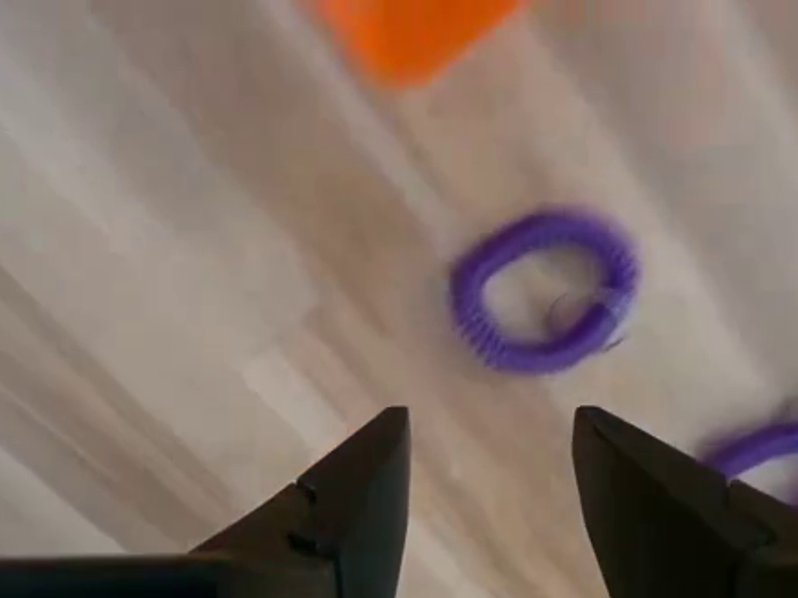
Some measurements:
Question: To point the jaws dead-on at the purple keychain seen at 544,291, how much should they move horizontally and vertically in the end effector's frame in cm?
Answer: 2.0 to the right / 0.2 up

Question: How far must the end effector move forward until its tips are level with the purple keychain seen at 544,291 in cm? Number only.
Answer: 8.0

